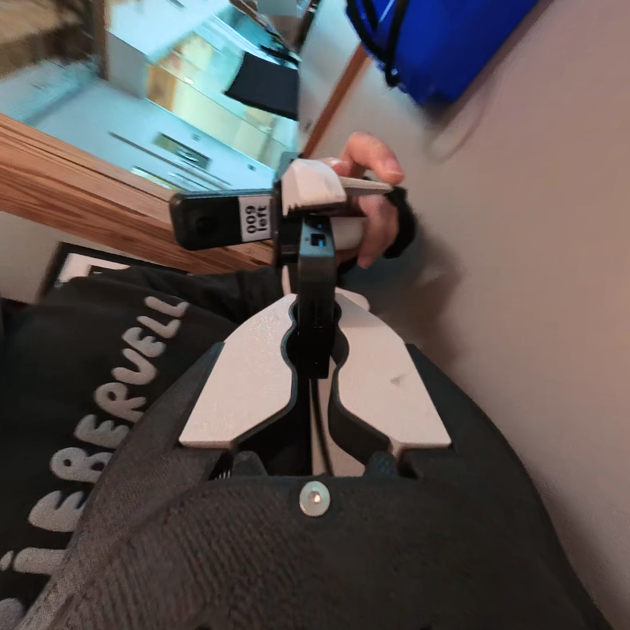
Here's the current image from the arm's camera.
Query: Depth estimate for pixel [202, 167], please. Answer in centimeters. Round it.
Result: That's 422 centimeters.
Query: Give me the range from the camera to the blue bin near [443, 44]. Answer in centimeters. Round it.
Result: Its depth is about 22 centimeters.
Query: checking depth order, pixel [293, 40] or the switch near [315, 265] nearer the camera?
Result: The switch near [315, 265], by the look of it.
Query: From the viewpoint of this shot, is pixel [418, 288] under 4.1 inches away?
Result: No
